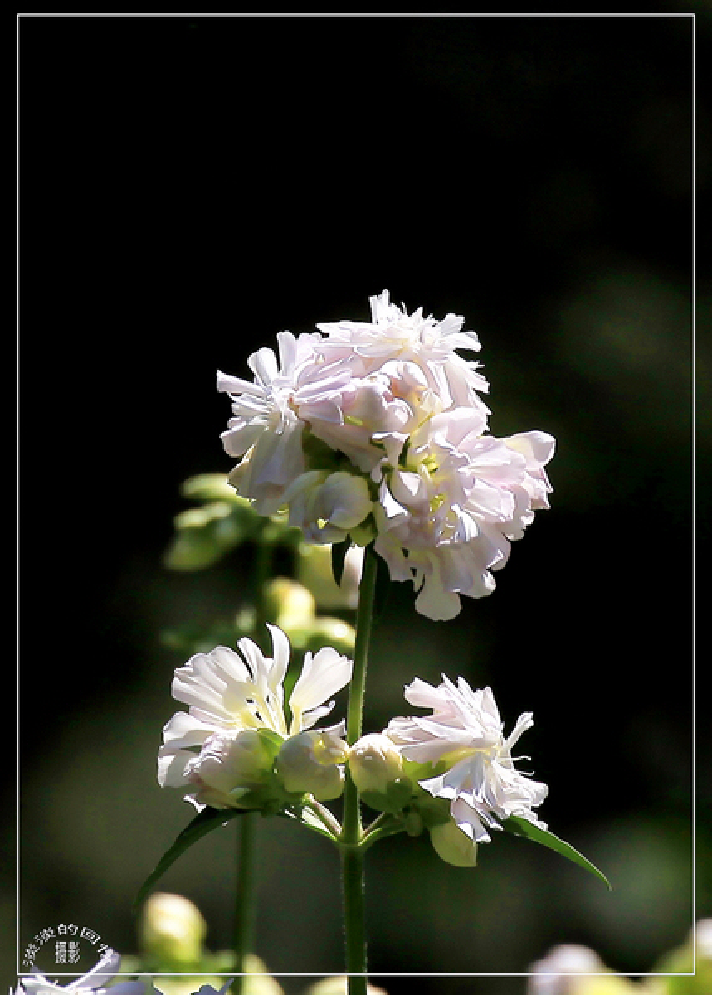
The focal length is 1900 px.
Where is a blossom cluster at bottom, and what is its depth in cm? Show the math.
Position in the image: (314, 762)
Opposite edges: (175, 715), (543, 788)
Size in pixels = √((543 - 175)² + (788 - 715)²) = 375 px
Actual size ≈ 8.3 cm
Distance = focal length · actual size / size in pixels = 1900 · 8.3 / 375 = 42.1 cm
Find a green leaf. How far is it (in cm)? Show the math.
Position in the image: (553, 844)
Opposite edges: (508, 818), (611, 888)
Size in pixels = √((611 - 508)² + (888 - 818)²) = 125 px
Actual size ≈ 2.8 cm
Distance = focal length · actual size / size in pixels = 1900 · 2.8 / 125 = 42.6 cm
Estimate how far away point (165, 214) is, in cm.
54.7
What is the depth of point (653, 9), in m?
0.543
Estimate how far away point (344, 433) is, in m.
0.399
